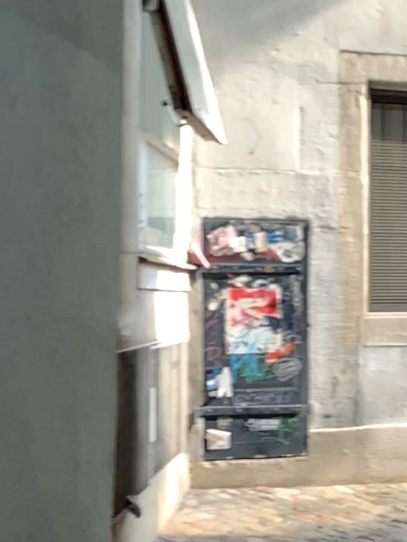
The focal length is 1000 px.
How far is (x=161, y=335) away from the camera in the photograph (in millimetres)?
4611

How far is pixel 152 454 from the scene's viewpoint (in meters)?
4.33

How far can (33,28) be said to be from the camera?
2.87 m

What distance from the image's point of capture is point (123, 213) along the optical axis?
12.5ft

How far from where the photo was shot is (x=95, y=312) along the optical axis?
340 cm

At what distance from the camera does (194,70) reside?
4.57 m

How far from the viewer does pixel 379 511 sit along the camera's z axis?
4.74 m
